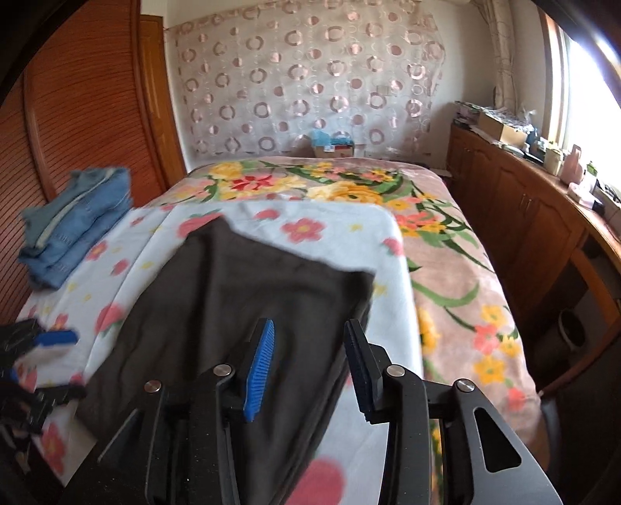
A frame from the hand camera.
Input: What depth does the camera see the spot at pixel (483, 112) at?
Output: 108.3 centimeters
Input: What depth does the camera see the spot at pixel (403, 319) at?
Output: 21.9 centimeters
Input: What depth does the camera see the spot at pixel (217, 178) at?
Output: 115.6 centimeters
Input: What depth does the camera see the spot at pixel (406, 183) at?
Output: 104.9 centimeters
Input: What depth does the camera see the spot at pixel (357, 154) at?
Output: 179.9 centimeters
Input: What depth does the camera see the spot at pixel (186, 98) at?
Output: 154.4 centimeters
